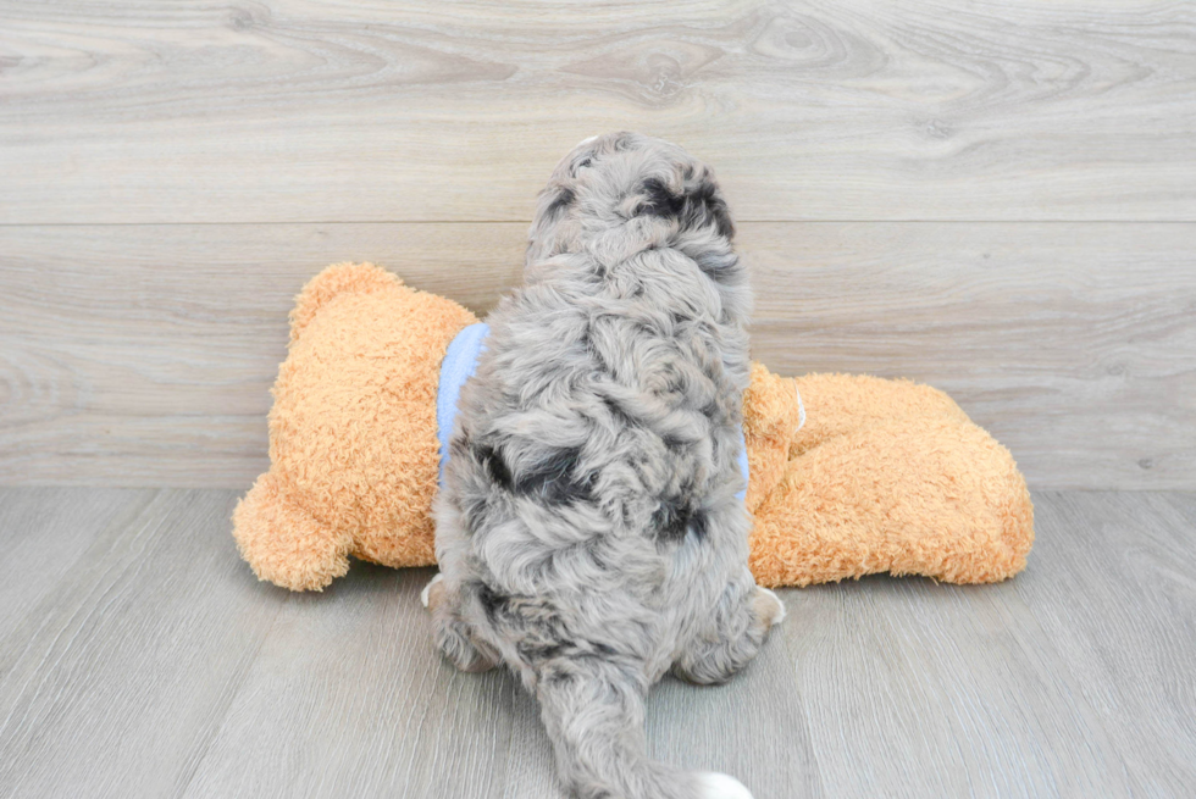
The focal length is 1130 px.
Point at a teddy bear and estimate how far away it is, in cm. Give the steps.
Position in the image: (795, 465)
Opposite edges: (270, 422), (1033, 508)
Size in the image = sqrt((1033 - 270)**2 + (508 - 422)**2) = 768 px
Physical size ~ 40.0 cm
Distance = focal length * physical size / size in the image = 1130 * 40.0 / 768 = 58.9 cm
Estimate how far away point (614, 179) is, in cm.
50.6
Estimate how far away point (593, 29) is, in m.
0.601
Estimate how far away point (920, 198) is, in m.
0.631
